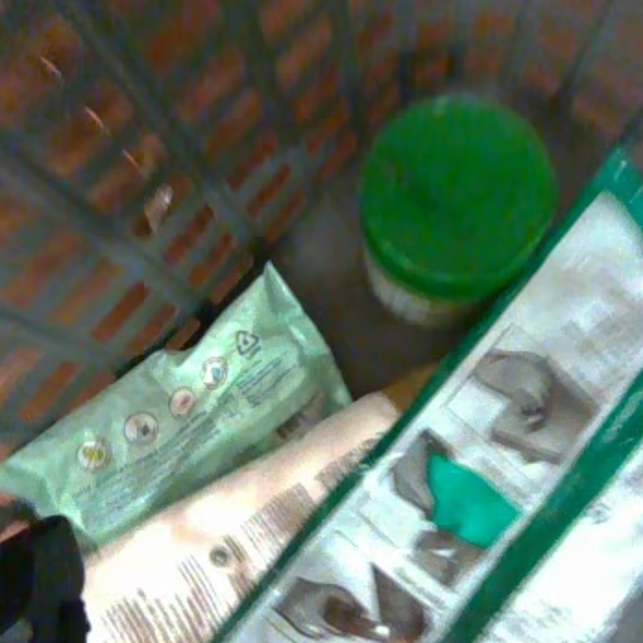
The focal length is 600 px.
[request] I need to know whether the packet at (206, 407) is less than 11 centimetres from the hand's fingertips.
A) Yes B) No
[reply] B) No
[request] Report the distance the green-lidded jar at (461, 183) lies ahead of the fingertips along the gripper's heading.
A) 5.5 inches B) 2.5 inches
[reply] A) 5.5 inches
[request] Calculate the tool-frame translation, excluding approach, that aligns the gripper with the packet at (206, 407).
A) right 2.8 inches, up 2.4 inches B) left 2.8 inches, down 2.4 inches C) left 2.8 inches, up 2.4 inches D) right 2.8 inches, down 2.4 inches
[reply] B) left 2.8 inches, down 2.4 inches
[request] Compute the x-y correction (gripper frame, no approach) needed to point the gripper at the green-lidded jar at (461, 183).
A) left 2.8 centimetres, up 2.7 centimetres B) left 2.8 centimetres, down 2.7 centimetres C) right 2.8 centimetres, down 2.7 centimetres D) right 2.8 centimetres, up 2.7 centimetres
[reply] D) right 2.8 centimetres, up 2.7 centimetres
